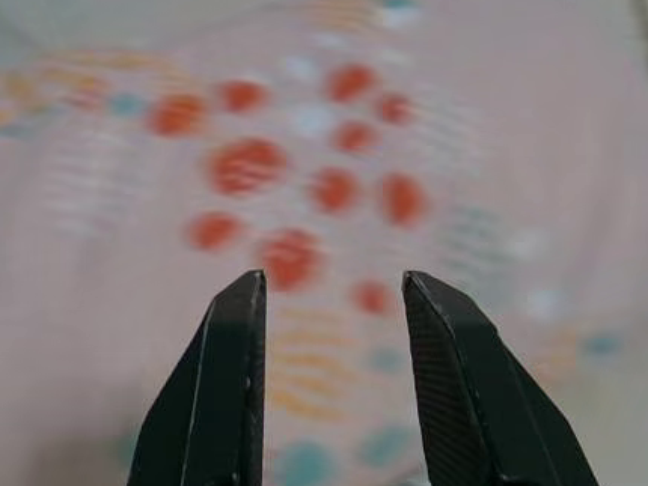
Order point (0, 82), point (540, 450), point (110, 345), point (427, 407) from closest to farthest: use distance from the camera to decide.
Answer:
point (540, 450)
point (427, 407)
point (110, 345)
point (0, 82)

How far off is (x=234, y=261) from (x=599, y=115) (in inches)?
10.71

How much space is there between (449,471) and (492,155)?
32.4 centimetres

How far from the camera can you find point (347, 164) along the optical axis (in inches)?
14.13

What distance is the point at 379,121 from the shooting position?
1.230 ft

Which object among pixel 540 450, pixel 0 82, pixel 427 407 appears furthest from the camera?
pixel 0 82

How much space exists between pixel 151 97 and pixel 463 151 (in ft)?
0.633

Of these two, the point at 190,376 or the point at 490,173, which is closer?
the point at 190,376

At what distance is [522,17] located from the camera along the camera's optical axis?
17.79 inches

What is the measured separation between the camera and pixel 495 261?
0.371 metres

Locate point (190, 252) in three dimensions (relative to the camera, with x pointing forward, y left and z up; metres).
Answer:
(0.318, 0.070, -0.004)

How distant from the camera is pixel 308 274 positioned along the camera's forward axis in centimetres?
33.2

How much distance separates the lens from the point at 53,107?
0.338 m

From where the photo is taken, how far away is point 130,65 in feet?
1.179

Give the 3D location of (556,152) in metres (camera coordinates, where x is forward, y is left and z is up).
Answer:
(0.400, -0.151, 0.059)

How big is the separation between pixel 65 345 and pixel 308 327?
122 mm

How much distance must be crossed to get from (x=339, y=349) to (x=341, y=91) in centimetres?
16.0

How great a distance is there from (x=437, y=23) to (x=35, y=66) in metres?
0.271

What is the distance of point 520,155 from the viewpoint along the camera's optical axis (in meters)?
0.392

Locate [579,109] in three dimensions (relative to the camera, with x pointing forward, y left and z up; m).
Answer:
(0.418, -0.174, 0.092)

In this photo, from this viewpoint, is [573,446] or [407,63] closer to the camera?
[573,446]

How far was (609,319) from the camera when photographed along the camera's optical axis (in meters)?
0.401

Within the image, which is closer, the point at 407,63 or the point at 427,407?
the point at 427,407
